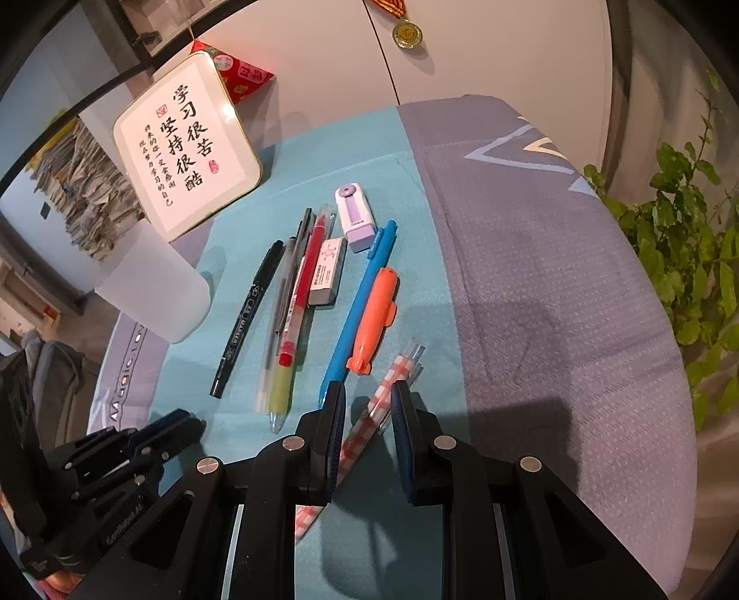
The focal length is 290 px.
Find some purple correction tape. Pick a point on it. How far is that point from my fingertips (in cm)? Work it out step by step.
Where the fingertips would meet: at (369, 393), depth ≈ 12.9 cm
Purple correction tape: at (355, 217), depth ≈ 20.5 cm
Forward = object depth − fingertip depth = 20.5 − 12.9 = 7.6 cm
Right of the fingertips ≈ -1.0 cm
Down from the fingertips ≈ -11.0 cm
Straight-line distance = √(forward² + right² + down²) = √(7.6² + (-1.0)² + (-11.0)²) = 13.4 cm
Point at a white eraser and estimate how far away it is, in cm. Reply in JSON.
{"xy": [328, 272], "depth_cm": 18.9}
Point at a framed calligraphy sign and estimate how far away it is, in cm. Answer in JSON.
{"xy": [184, 147], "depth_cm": 27.2}
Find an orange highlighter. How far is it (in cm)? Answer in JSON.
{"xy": [376, 319], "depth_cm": 16.0}
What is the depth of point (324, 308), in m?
0.187
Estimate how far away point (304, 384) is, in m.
0.162
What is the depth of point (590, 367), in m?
0.114
